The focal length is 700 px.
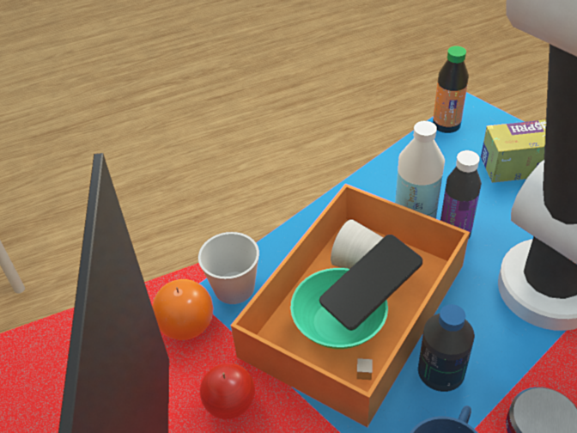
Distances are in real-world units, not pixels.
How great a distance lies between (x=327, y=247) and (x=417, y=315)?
8.80 inches

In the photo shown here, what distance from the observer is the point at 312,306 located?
0.990 m

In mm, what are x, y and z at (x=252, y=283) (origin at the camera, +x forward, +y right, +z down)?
(1004, -51, 96)

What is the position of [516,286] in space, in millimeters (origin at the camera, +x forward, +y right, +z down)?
(969, 315, 97)

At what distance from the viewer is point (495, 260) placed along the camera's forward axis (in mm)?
1047

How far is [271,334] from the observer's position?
3.194 ft

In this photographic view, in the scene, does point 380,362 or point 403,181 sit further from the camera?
point 403,181

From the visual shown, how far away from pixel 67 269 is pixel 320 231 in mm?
1100

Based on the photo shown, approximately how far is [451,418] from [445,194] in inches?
13.97

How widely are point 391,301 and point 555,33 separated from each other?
50.0 centimetres

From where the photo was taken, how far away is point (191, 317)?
0.931 m

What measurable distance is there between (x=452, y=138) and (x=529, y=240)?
0.280 m

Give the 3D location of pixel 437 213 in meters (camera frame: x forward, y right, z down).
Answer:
(1.119, 0.237, -0.005)

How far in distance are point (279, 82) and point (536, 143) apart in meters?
1.454

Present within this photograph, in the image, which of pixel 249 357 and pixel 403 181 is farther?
pixel 403 181

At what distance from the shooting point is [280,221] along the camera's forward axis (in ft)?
6.570

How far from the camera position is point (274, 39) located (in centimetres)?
265.2

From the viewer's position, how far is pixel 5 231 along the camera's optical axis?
2029mm

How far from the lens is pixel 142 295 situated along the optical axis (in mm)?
693

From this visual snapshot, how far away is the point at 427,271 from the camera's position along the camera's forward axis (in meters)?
1.036
